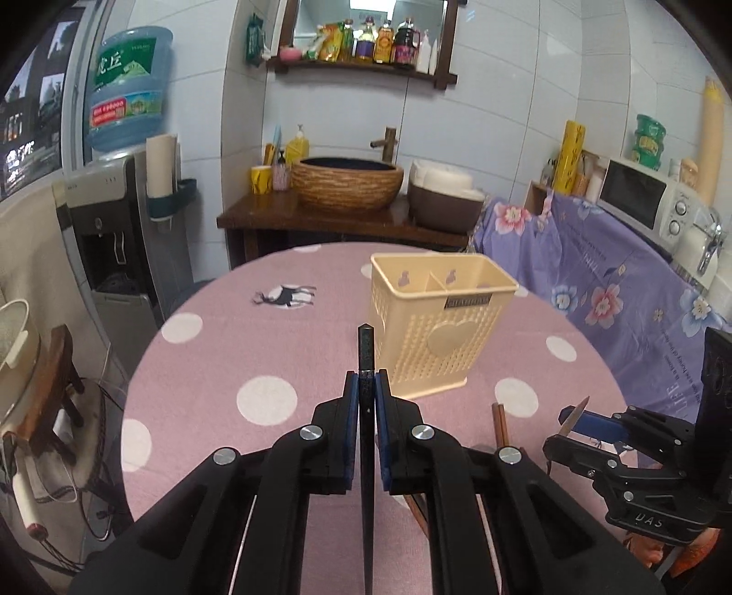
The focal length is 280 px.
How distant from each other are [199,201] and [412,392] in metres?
0.879

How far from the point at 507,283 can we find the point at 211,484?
29.1 cm

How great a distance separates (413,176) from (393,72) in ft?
1.744

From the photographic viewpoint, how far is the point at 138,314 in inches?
26.10

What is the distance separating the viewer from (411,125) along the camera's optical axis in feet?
3.246

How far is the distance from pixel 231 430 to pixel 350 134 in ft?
3.742

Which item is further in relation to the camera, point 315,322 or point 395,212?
point 395,212

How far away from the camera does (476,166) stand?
1.095 m

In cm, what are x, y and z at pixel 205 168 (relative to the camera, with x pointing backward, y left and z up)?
(-69.9, 51.1, 43.9)

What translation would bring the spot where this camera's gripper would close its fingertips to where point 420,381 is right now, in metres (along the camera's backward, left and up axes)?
(-0.175, -0.061, -0.049)

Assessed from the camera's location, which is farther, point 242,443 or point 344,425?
point 242,443

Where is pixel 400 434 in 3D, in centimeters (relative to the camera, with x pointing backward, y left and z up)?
(-8.1, -1.1, -3.9)

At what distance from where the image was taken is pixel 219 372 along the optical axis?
1.012 ft

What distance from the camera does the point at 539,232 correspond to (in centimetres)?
79.8

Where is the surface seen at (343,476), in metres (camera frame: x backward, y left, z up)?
(-0.066, 0.006, -0.045)

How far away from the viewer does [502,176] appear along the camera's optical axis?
1.117m

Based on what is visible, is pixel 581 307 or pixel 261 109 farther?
pixel 261 109

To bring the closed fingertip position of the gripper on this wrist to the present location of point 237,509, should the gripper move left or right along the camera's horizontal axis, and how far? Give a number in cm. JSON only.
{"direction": "left", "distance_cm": 3.4}

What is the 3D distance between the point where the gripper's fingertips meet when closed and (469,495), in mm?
83

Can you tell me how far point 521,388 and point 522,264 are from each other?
0.589 metres

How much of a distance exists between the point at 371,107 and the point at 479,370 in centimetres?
108.4

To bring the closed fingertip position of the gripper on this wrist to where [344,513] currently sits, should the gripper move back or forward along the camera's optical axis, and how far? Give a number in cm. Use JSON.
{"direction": "forward", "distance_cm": 7.0}

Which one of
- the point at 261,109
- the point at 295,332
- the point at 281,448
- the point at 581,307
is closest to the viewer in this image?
the point at 281,448

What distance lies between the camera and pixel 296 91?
2.873ft

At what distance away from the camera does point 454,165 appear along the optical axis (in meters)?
1.097

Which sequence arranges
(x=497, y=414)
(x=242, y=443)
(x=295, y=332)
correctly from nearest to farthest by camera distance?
(x=242, y=443) < (x=497, y=414) < (x=295, y=332)

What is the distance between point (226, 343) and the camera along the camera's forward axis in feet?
1.149
